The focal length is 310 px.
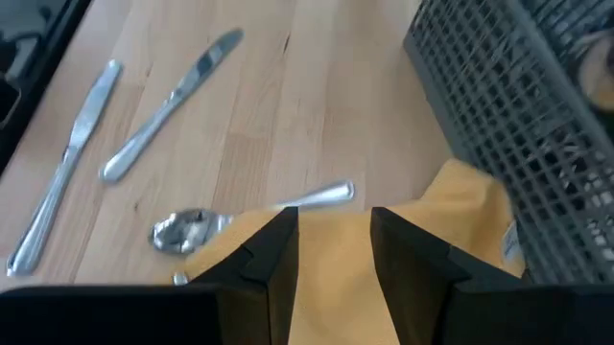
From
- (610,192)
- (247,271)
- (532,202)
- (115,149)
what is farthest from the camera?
(115,149)

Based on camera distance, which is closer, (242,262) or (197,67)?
(242,262)

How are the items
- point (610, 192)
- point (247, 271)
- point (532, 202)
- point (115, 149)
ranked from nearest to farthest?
1. point (247, 271)
2. point (610, 192)
3. point (532, 202)
4. point (115, 149)

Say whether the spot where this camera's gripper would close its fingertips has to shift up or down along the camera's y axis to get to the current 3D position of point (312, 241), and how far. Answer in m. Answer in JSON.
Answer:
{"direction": "down", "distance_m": 0.041}

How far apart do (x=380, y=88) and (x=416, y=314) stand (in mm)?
305

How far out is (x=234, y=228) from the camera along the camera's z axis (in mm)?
252

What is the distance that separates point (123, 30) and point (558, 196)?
0.439 meters

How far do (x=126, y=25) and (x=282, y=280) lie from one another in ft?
1.276

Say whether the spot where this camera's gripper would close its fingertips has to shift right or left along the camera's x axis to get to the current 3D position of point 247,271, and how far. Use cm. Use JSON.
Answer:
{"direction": "left", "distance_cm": 2.2}

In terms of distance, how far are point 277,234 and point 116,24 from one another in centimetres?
38.3

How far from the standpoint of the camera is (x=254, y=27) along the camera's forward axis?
0.362m

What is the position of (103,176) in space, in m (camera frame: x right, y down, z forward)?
(-0.181, 0.005, 0.276)

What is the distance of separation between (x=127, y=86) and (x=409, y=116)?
29.7cm

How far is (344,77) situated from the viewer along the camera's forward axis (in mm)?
346

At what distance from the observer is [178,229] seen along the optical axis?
9.93 inches

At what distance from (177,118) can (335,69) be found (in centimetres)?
17.8

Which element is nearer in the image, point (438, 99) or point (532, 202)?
point (532, 202)

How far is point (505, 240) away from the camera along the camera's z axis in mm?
254

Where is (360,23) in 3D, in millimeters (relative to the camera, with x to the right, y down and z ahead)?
(67, -181, 380)

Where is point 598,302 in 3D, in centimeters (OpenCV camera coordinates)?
(3.2, 1.4, 3.3)

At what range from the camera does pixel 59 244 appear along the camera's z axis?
25.7 centimetres

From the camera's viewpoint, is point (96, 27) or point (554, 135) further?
point (96, 27)

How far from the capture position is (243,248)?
0.073 metres

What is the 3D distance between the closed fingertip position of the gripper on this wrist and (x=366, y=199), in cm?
19.2

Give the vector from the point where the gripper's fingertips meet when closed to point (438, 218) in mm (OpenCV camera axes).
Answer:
(96, 20, 138)

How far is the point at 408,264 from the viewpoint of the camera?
0.076 m

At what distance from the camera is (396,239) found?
8.1cm
